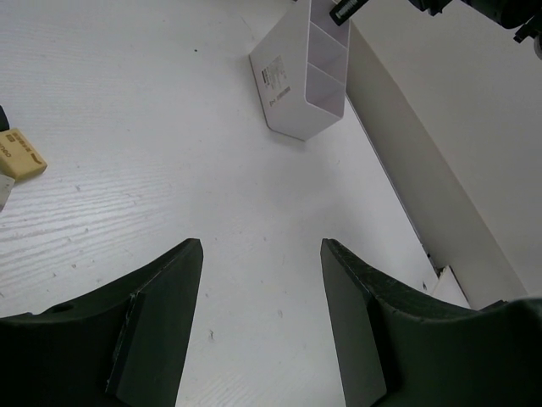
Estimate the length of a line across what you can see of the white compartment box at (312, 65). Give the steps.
True size ≈ 15.0 cm
Edges: (250, 54), (346, 72)
Size in pixels = √((346 - 250)² + (72 - 54)²) = 98 px
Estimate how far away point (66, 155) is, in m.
0.26
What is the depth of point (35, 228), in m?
0.23
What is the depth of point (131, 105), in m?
0.32
